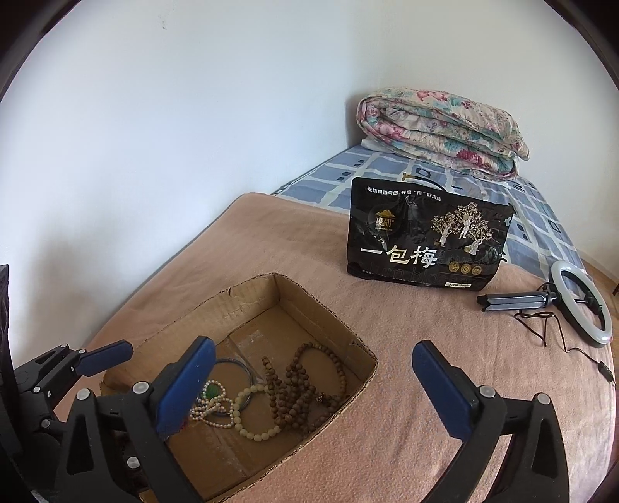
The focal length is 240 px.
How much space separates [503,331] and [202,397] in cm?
41.2

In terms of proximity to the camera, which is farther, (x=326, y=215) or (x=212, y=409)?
(x=326, y=215)

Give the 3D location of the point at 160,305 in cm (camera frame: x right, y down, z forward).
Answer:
(-23.8, 5.7, 31.7)

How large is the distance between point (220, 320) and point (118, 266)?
23.5 centimetres

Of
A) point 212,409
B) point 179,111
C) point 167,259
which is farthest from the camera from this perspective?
point 167,259

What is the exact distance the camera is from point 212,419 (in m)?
0.199

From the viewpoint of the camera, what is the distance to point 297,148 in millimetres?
653

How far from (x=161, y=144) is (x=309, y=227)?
0.318m

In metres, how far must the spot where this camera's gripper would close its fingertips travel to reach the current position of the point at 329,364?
0.140

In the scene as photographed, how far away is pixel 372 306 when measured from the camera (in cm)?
31.4

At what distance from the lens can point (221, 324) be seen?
265 mm

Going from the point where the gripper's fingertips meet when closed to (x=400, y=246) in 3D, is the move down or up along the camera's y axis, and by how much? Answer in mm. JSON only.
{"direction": "up", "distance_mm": 67}

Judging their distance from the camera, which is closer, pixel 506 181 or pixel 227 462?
pixel 227 462

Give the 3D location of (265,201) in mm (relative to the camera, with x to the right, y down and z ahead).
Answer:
(-102, -148, 507)

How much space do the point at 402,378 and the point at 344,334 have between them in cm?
9.4

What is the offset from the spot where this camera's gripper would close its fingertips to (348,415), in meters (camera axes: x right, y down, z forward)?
(0.037, 0.115, 0.081)

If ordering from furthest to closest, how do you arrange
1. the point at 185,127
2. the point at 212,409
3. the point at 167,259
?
the point at 167,259 > the point at 185,127 > the point at 212,409

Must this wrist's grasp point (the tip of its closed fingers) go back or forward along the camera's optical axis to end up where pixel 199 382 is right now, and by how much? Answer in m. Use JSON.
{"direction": "back", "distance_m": 0.042}

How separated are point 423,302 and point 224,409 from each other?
29.1 cm

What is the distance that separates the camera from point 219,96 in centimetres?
36.1

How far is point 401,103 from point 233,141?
0.677 metres

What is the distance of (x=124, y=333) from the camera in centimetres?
27.1

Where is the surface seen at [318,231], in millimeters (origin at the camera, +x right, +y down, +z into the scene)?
(13, -68, 437)

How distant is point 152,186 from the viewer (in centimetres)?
32.3

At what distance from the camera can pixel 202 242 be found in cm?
42.5

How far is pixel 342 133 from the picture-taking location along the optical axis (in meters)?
0.870
